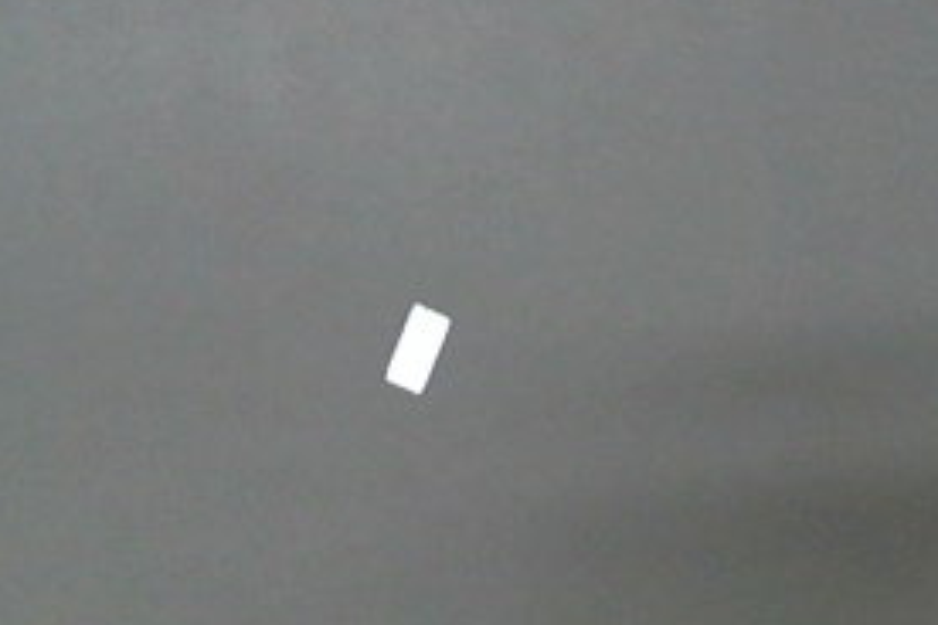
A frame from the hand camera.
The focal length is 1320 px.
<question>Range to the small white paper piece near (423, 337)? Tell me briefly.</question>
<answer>Close to 56.9 centimeters.</answer>
